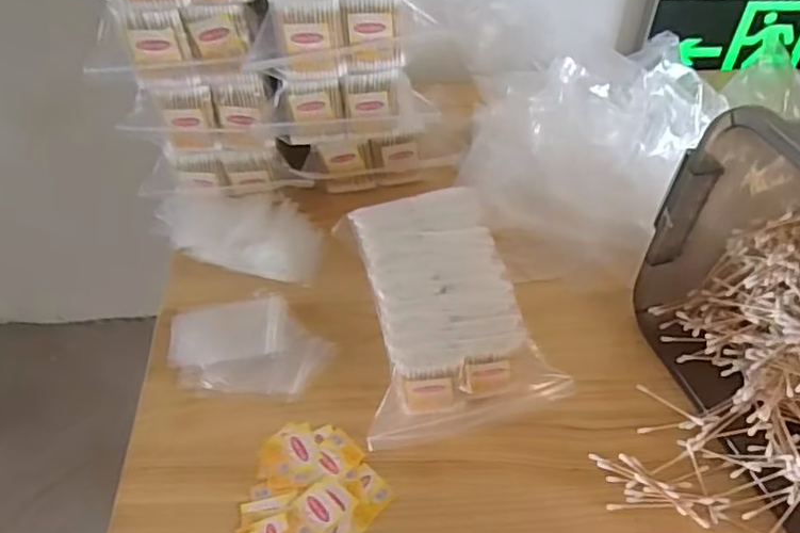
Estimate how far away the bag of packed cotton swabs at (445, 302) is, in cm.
61.4
